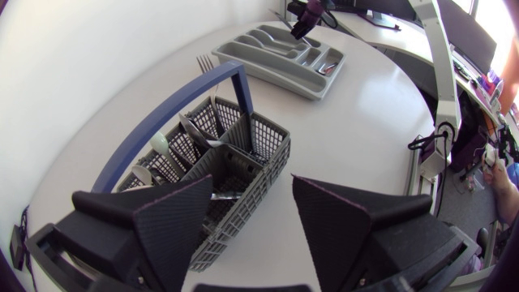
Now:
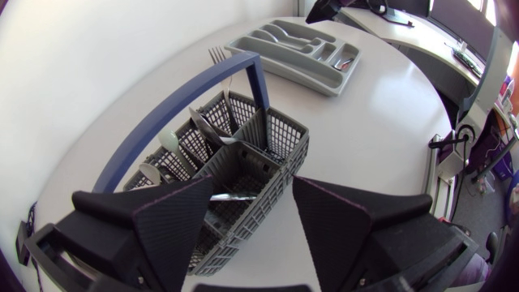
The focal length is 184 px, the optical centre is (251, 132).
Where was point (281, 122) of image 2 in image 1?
[264, 125]
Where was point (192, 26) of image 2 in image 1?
[181, 30]
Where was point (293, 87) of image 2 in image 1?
[278, 91]
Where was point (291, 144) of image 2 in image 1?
[274, 146]
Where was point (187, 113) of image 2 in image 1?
[177, 118]
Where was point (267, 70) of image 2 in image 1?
[252, 75]
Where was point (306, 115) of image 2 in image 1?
[289, 118]
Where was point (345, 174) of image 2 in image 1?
[327, 174]
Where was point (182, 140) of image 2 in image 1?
[172, 143]
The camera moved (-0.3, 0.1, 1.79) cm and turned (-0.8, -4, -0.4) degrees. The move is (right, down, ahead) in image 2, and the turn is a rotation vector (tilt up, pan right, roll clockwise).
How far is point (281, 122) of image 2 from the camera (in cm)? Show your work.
In image 1: (264, 125)
Lens distortion: small
Corrected for the turn = (264, 125) rotated by (0.8, 4, 0.4) degrees = (277, 122)
Parallax in x = 277 - 281 = -4 px, too small to triangulate
Depth by eye ~ 25.1 cm
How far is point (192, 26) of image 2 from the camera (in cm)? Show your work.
In image 1: (181, 30)
Lens distortion: too large to triangulate
Depth by eye ~ 64.8 cm
